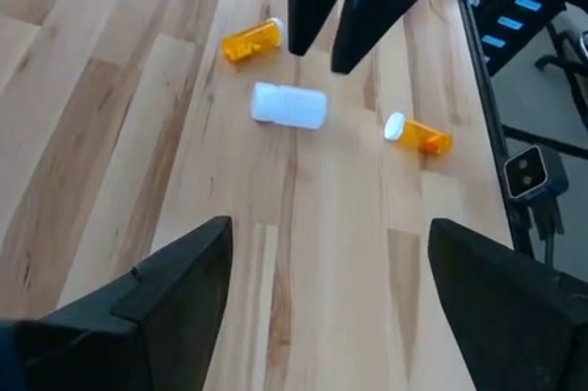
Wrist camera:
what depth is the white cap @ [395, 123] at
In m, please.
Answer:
0.405
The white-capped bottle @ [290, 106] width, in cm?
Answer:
3.4
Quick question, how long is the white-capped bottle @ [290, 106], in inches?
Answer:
2.5
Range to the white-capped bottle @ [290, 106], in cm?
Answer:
36.5
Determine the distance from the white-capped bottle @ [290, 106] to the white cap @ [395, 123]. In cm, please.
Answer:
10.8
